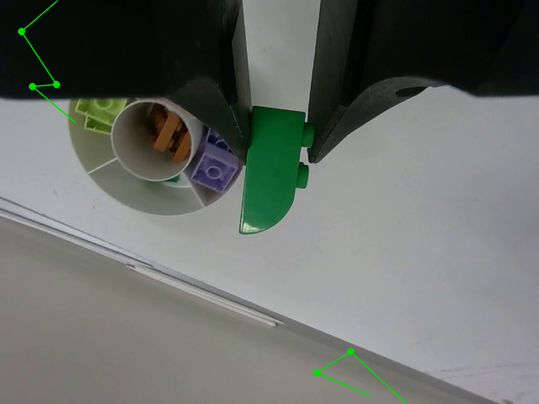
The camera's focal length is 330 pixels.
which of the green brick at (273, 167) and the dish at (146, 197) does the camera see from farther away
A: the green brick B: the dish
B
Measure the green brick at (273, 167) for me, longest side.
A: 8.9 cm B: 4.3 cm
B
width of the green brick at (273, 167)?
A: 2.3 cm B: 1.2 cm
A
